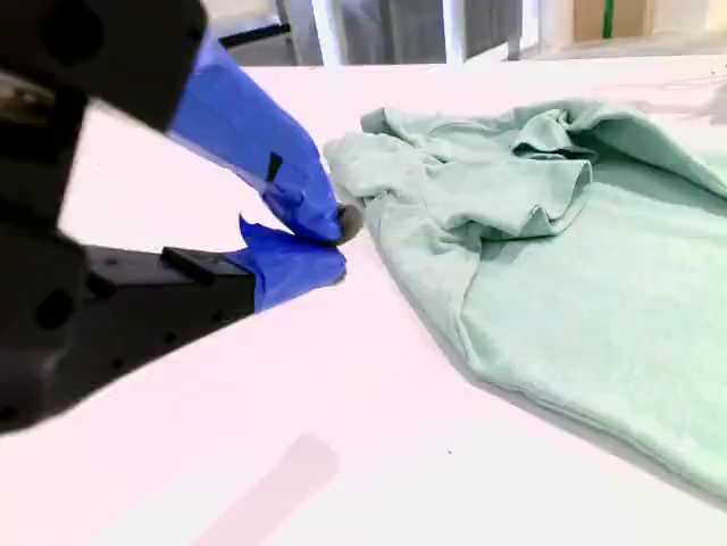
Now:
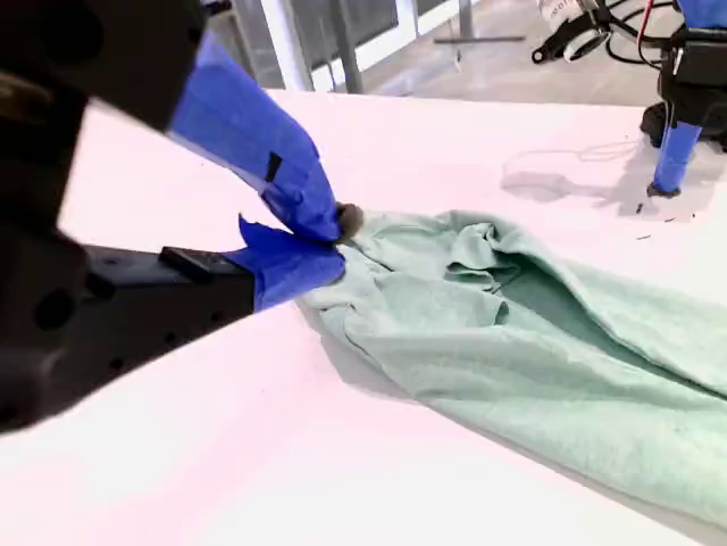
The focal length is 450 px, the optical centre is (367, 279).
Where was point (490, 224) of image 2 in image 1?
[562, 109]
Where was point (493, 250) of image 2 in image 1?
[567, 132]
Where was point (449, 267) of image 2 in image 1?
[515, 152]
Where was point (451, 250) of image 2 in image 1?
[515, 138]
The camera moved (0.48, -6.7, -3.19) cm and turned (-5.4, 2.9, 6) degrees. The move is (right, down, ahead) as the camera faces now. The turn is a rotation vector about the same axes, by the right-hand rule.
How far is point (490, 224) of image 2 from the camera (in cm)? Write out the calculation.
Match in image 1: (562, 109)
Lens distortion: small
Without the rotation = (562, 109) rotated by (5.4, -2.9, -6) degrees = (522, 44)
Disparity in y = 44 - 224 = -180 px
Pixels from centre = 44 - 279 = -235 px
Depth = (focal length · move down - pixels from centre · move ahead) / disparity = (450 · (-6.7) - (-235) · (-3.19)) / (-180) = (-3015 - 749.65) / (-180) = -3764.65 / (-180) = 20.9 cm
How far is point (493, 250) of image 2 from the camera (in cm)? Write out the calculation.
Match in image 1: (567, 132)
Lens distortion: small
Without the rotation = (567, 132) rotated by (5.4, -2.9, -6) degrees = (529, 67)
Disparity in y = 67 - 250 = -183 px
Pixels from centre = 67 - 279 = -212 px
Depth = (focal length · move down - pixels from centre · move ahead) / disparity = (450 · (-6.7) - (-212) · (-3.19)) / (-183) = (-3015 - 676.28) / (-183) = -3691.28 / (-183) = 20.2 cm
